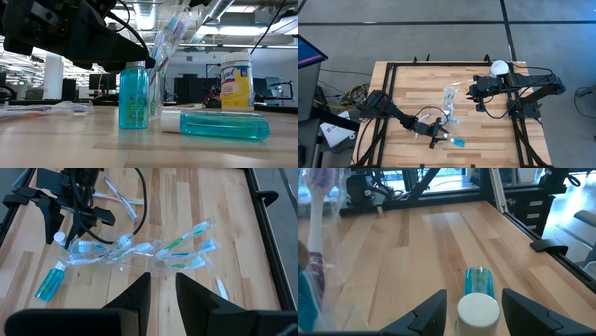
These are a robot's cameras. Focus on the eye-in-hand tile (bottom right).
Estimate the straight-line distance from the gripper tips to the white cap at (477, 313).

2.2cm.

